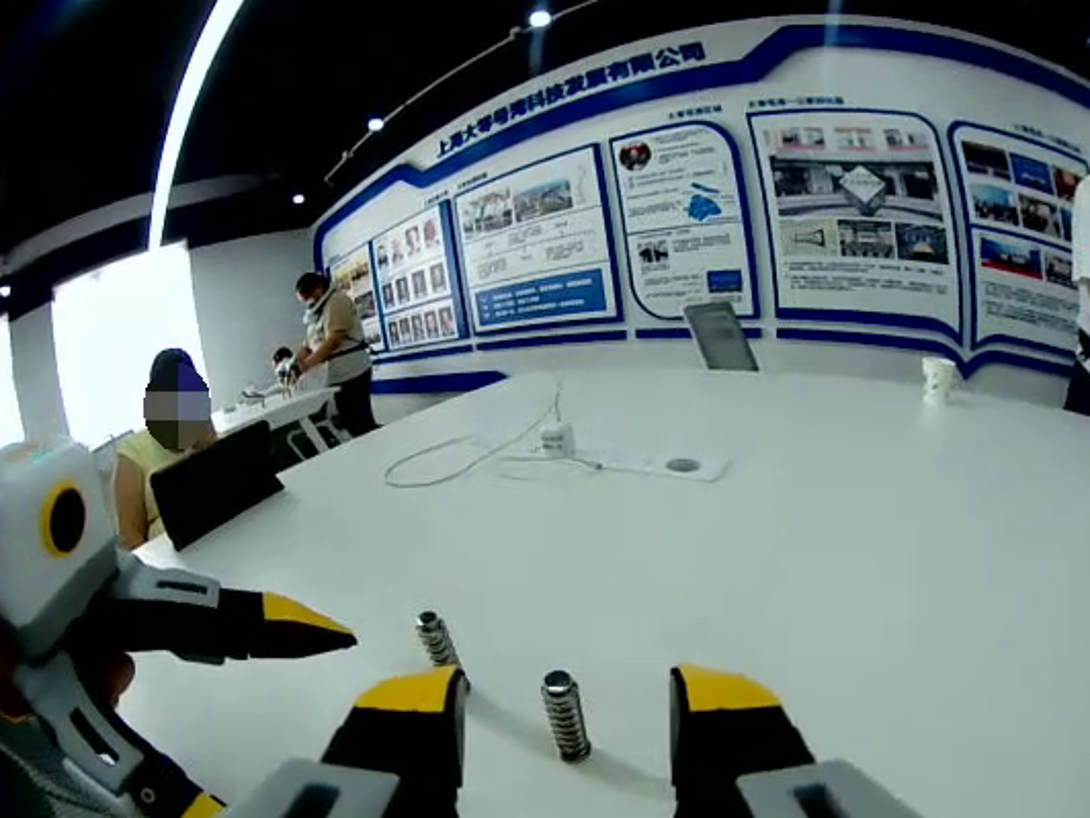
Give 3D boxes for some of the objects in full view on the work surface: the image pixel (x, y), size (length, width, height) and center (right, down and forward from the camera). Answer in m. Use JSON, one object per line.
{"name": "silver coil spring", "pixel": [560, 691], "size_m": [0.015, 0.009, 0.057], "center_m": [0.009, 0.135, 0.149]}

